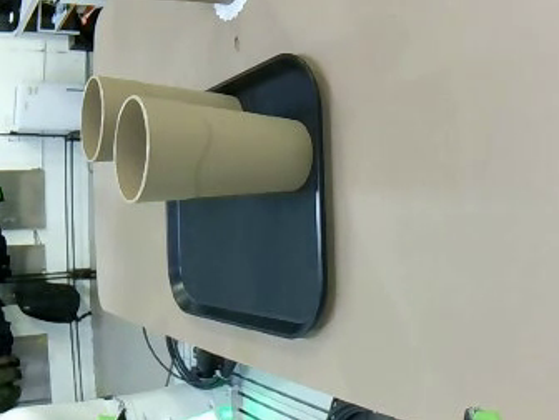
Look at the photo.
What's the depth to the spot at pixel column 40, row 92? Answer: Close to 386.8 cm.
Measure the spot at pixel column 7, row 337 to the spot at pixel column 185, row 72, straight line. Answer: Best guess: 358.5 cm.
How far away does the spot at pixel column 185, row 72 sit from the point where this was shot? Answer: Around 77.3 cm.
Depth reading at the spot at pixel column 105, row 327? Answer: Estimated at 403.0 cm.
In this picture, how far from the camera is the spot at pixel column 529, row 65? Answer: Roughly 34.3 cm.
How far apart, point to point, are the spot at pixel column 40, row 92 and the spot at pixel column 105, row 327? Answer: Straight line: 169.8 cm.
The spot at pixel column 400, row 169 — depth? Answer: It's 44.3 cm away.
